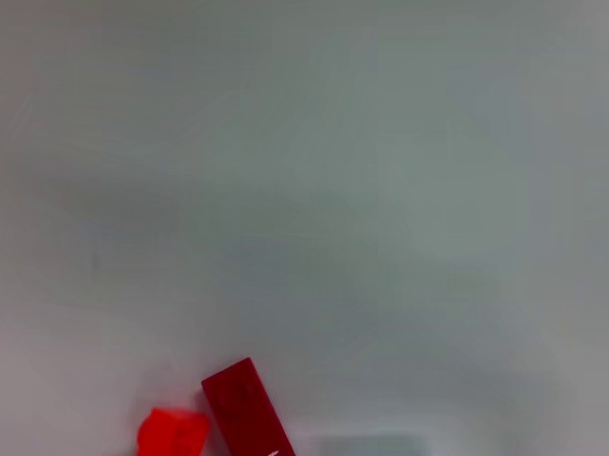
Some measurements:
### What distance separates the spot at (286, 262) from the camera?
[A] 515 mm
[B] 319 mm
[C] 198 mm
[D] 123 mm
[C]

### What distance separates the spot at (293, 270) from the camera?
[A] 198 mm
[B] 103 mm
[A]

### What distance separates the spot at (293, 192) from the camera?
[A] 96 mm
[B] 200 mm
[B]

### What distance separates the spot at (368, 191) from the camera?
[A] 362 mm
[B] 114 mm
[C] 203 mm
[C]

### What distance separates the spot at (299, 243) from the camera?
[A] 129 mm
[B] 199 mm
[B]

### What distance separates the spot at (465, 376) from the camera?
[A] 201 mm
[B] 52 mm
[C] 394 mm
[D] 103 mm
[A]

